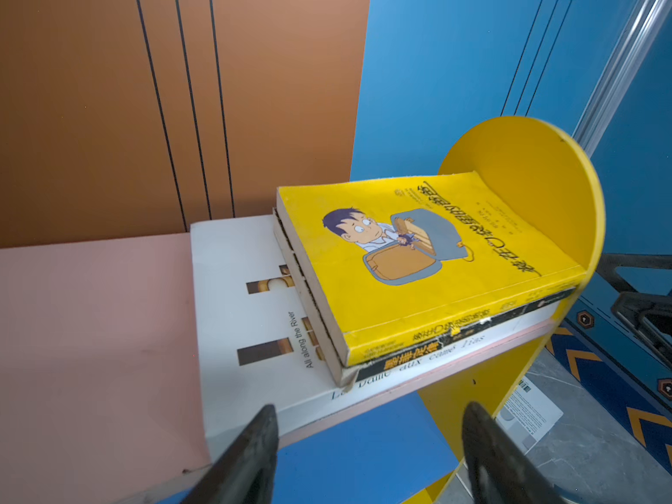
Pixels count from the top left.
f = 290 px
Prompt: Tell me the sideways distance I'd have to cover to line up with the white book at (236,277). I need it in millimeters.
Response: Roughly 89 millimeters to the left for the white book at (236,277).

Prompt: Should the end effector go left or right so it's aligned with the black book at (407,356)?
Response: Easy: right.

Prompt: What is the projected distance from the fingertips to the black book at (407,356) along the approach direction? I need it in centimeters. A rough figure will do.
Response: The black book at (407,356) is 6 centimeters ahead.

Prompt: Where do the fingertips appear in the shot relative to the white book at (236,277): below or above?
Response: The fingertips appear below the white book at (236,277) in the shot.

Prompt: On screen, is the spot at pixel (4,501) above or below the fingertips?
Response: In the photo, the spot at pixel (4,501) is below the fingertips.

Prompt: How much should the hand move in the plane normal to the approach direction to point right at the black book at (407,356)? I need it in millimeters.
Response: The in-plane displacement from the gripper axis to the black book at (407,356) amounts to 22 millimeters to the right and 35 millimeters down.

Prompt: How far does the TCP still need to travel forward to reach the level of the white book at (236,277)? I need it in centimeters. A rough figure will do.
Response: 11 centimeters along the approach axis.

